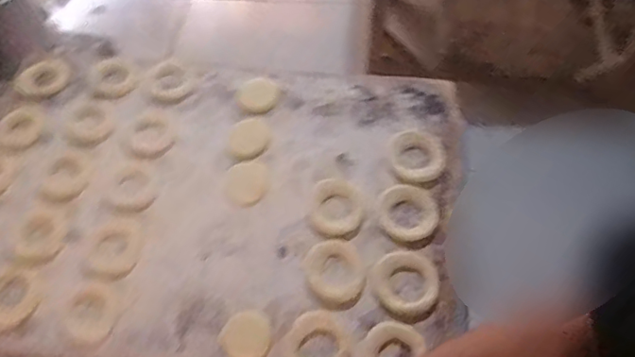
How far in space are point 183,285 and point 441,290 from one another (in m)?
0.280

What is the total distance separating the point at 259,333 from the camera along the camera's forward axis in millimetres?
559

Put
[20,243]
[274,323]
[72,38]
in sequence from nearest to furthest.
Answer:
[274,323] → [20,243] → [72,38]

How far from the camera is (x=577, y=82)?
5.933ft

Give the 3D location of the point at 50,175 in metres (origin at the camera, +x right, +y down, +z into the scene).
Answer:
(-0.328, -0.004, 0.683)

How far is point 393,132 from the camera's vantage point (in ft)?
2.276

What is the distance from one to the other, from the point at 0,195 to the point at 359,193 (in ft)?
1.413

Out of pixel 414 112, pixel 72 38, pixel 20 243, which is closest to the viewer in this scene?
pixel 20 243

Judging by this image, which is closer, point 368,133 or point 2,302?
point 2,302

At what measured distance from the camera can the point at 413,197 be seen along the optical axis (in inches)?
25.24

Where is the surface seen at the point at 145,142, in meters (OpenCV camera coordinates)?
(-0.219, -0.046, 0.703)

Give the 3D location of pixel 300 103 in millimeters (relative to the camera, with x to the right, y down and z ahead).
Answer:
(-23, -100, 732)

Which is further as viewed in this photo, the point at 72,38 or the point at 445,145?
the point at 72,38

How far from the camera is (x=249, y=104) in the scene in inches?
28.37

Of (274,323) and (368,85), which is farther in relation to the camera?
(368,85)

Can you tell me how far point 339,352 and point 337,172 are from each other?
0.706 feet

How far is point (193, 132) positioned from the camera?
2.310 feet

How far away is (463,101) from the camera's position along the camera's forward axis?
186.9cm

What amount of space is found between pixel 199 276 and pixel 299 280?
11.4 cm

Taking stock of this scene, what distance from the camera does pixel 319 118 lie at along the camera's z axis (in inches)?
28.18

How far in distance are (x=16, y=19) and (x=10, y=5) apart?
0.146 ft

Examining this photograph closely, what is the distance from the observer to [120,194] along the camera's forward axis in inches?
26.32

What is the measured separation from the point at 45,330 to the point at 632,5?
230.4cm
